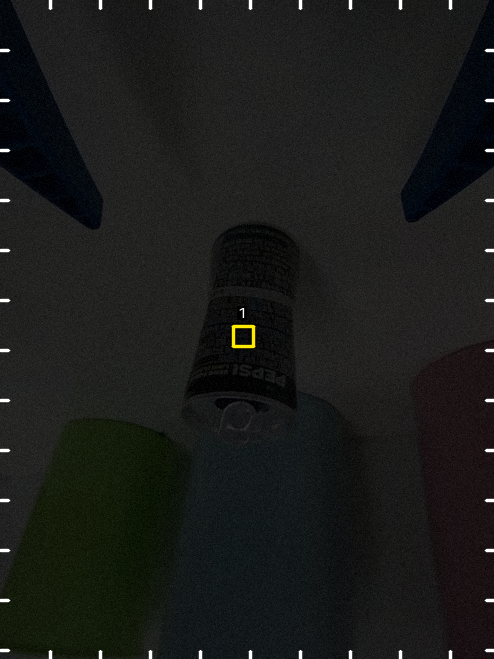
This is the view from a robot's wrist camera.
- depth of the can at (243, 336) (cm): 17.4
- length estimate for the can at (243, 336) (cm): 11.2
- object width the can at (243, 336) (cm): 4.3
